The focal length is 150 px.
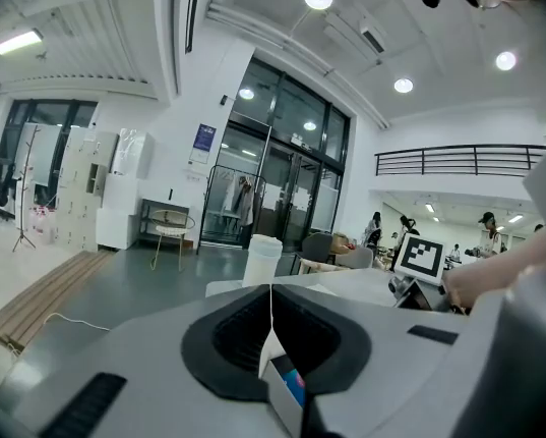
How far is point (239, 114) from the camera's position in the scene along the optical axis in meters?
2.639

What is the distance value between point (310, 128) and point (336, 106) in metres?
1.336

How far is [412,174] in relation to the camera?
338.3 cm

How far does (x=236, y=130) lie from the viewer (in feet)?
9.004

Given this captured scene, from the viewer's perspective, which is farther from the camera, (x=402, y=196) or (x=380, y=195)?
(x=380, y=195)

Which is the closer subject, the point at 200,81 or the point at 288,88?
the point at 200,81

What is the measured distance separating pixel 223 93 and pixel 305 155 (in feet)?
7.573

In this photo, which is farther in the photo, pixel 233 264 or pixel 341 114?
pixel 341 114

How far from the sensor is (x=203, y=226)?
110.34 inches

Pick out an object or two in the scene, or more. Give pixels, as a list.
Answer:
- thin white container wall (271, 307)

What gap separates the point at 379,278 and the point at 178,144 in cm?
297.5

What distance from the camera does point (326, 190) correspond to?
4129mm

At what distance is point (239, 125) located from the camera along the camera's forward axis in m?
2.727

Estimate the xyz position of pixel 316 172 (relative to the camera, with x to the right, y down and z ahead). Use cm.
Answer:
(114.9, -120.8, 384.6)

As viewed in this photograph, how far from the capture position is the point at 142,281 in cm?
122.1

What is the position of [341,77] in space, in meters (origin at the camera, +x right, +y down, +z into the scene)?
(1.771, -3.583, 2.873)

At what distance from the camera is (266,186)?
10.691ft

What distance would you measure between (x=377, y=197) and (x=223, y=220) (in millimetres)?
5005
